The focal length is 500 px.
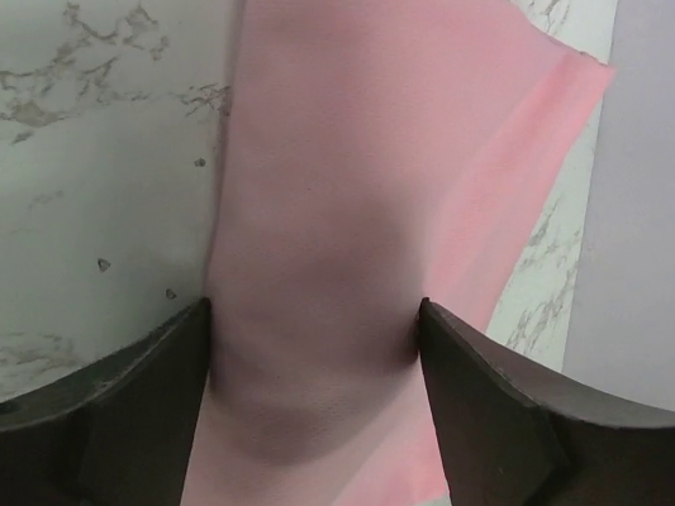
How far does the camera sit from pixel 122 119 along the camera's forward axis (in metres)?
0.116

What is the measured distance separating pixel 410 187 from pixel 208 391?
0.281 ft

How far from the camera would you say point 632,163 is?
0.360 m

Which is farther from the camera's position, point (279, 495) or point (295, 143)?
point (279, 495)

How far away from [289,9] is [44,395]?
97 millimetres

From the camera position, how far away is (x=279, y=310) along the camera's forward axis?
137 mm

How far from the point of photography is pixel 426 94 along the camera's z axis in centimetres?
12.6

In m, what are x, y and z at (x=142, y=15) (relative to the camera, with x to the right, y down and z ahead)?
(-0.045, -0.055, 0.111)

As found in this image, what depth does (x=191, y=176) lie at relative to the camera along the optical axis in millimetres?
134

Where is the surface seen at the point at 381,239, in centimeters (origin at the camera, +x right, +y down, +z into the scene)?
(1.2, -0.4, 13.7)

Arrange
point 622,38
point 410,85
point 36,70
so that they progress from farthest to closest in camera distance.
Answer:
1. point 622,38
2. point 410,85
3. point 36,70

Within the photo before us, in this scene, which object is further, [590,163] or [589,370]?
[589,370]

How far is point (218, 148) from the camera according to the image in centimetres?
13.8

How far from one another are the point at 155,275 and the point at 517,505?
103 mm

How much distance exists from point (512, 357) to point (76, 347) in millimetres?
105

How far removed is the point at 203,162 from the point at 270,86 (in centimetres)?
2.9

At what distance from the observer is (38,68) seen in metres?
0.100

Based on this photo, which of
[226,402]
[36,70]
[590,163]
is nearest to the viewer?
[36,70]

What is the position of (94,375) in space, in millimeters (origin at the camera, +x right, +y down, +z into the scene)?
(-45, 22, 89)

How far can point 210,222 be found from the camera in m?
0.144

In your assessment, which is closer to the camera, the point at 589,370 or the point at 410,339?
the point at 410,339

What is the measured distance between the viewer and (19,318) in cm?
11.3

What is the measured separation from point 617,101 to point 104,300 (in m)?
0.355
